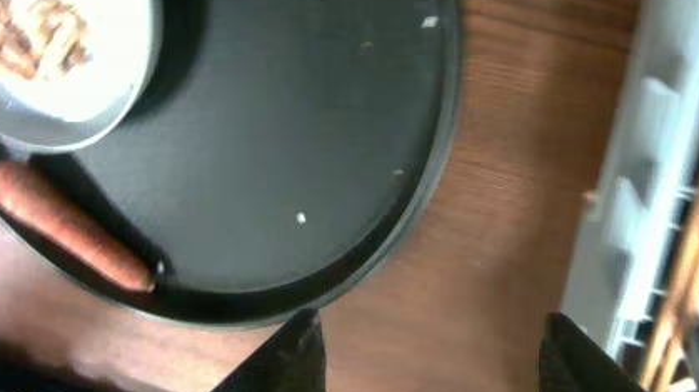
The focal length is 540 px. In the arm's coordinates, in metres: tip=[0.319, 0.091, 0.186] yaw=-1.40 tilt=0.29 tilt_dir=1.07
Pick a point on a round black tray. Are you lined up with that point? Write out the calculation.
Round black tray: at (262, 175)
Where the gripper would land: (511, 118)
Offset right in the image ≈ -0.145 m
Offset up in the image ≈ -0.043 m
Image right, in the arm's axes = (cos(yaw), sin(yaw)) = (cos(-1.40), sin(-1.40)) = (0.170, -0.985)
Image up, in the arm's axes = (-sin(yaw), cos(yaw)) = (0.985, 0.170)
Move = offset right × image right + offset up × image up = -0.145 × (0.170, -0.985) + (-0.043) × (0.985, 0.170) = (-0.067, 0.136) m
New position = tip + move = (0.319, 0.091) + (-0.067, 0.136) = (0.252, 0.227) m
Length of the move = √((-0.067)² + 0.136²) = 0.152 m
Lined up (within 0.02 m)? 0.152 ≥ 0.02, so no
